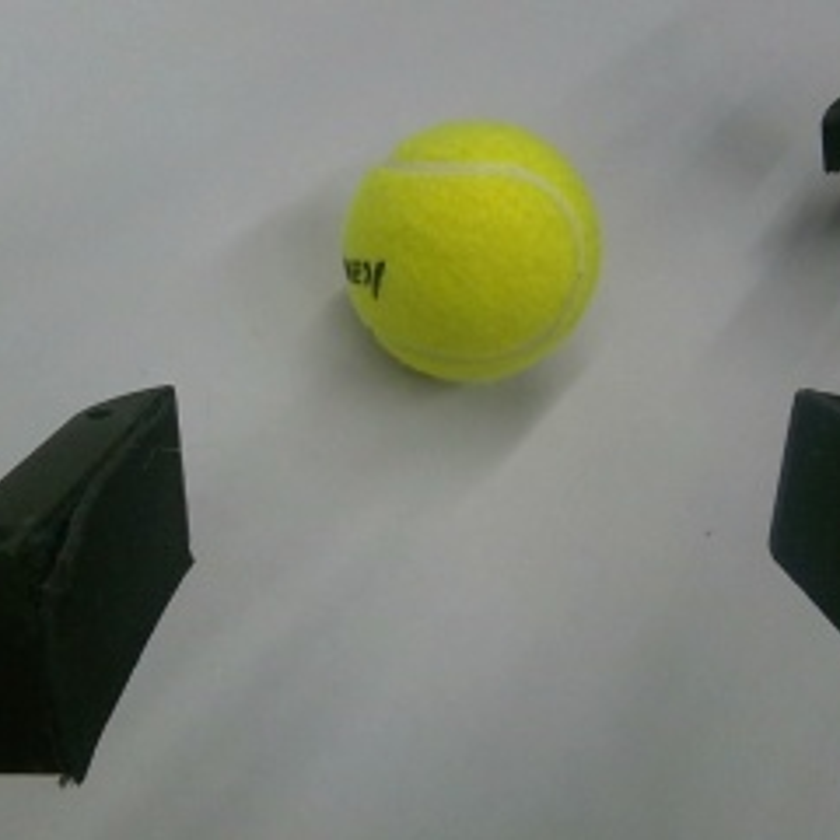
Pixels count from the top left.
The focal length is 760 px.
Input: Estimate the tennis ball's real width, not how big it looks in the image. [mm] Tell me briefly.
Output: The width across the tennis ball works out to 61 millimetres.
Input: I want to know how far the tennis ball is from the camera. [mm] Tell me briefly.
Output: From the viewpoint of this photo, the tennis ball is 167 millimetres away.
